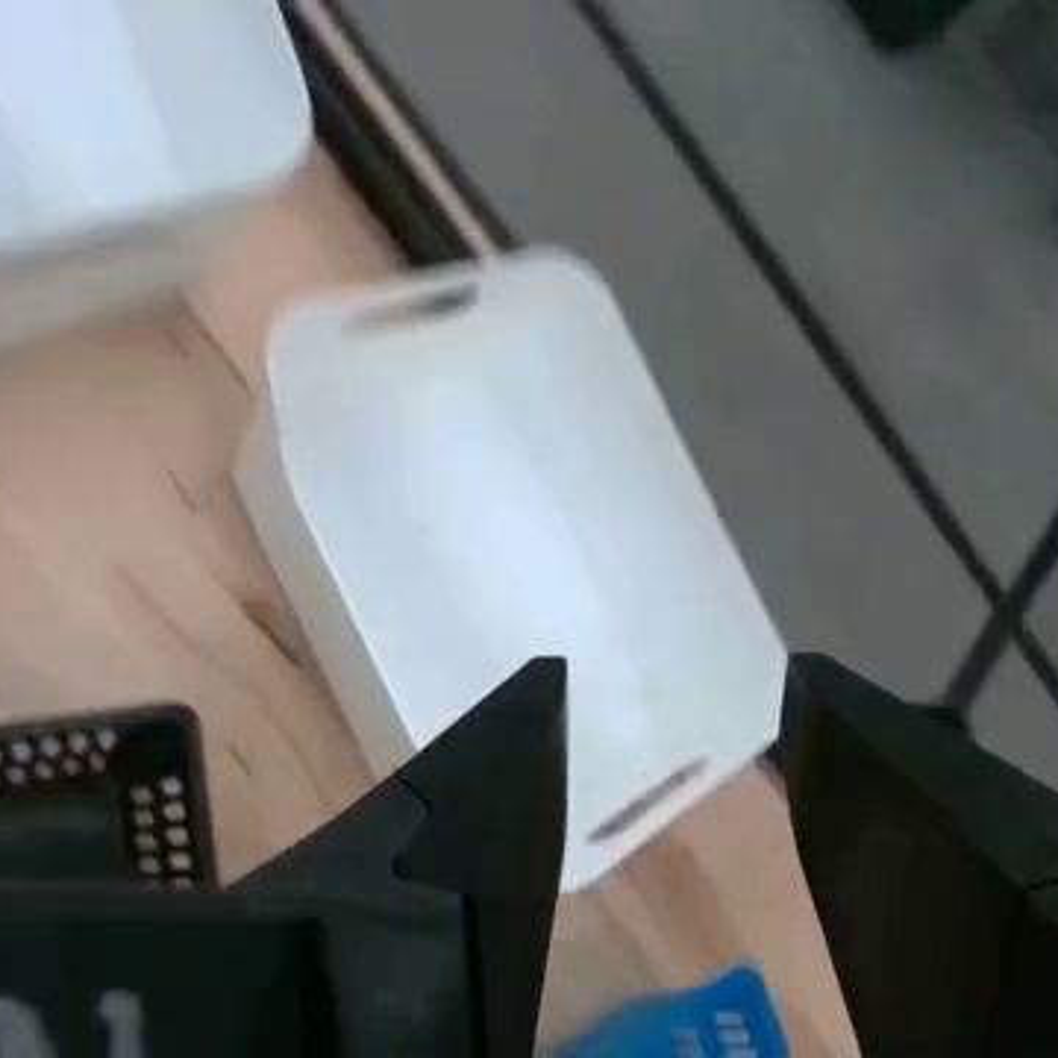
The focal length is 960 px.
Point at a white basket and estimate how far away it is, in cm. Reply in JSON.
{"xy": [515, 559], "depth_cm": 40.6}
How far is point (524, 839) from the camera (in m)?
0.08
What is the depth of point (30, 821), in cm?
28.0
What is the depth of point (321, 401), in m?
0.34
